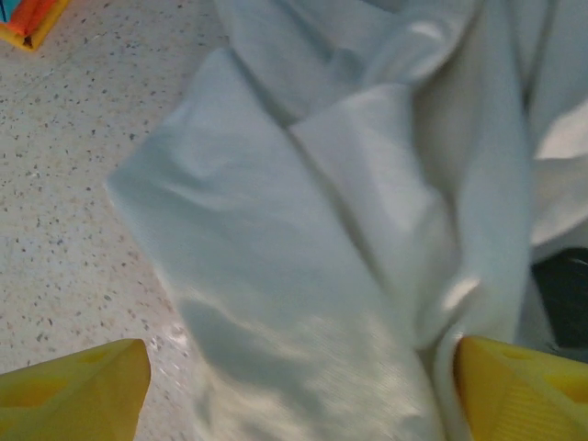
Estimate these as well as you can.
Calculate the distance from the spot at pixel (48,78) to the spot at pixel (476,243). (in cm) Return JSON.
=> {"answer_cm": 26.8}
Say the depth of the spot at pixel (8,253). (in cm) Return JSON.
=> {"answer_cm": 21.4}
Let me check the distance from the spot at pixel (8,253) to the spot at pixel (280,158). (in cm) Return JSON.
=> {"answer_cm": 19.8}
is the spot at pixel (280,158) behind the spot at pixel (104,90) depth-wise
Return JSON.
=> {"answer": false}
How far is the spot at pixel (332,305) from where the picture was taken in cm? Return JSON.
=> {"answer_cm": 10.1}
